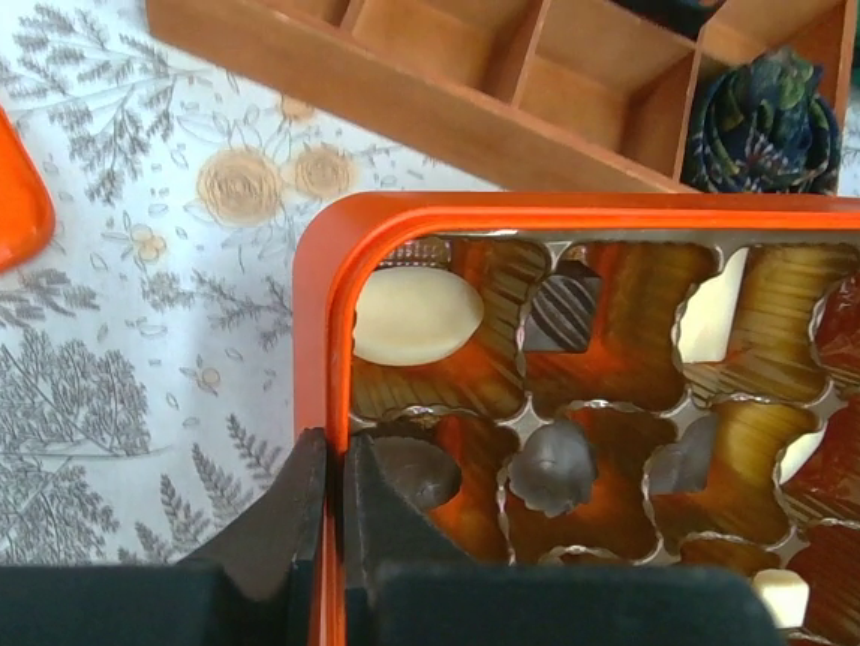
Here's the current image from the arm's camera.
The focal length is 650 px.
(1) will need to grip the chocolate at x=553, y=463, how wide is it
Reply in plain English.
Solution: The physical width of the chocolate at x=553, y=463 comes out to 1.0 inches.
